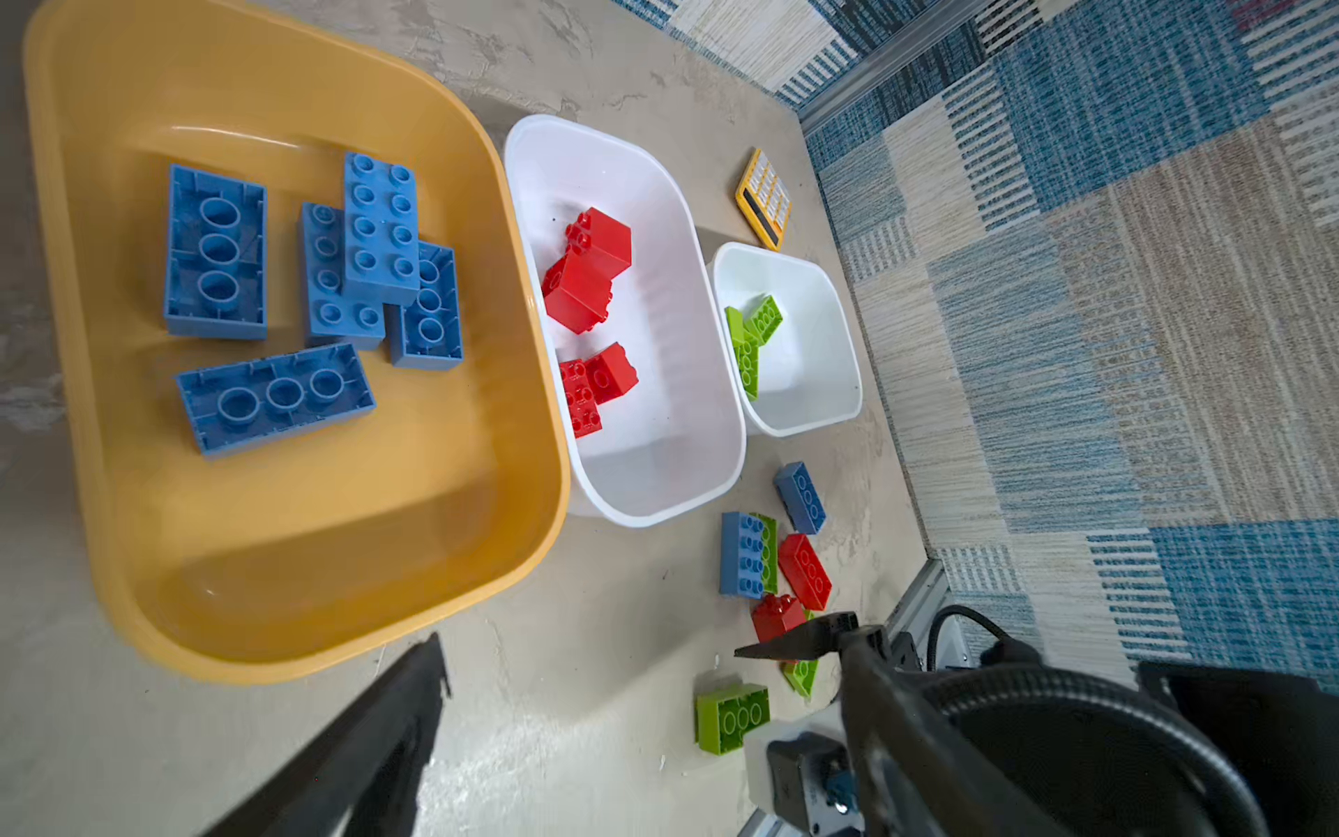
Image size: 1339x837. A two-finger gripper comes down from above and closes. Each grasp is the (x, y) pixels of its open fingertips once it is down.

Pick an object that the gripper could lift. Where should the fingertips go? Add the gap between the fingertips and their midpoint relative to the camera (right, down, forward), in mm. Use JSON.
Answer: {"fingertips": [[731, 610], [738, 504]], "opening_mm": 86, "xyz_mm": [80, 123, 409]}

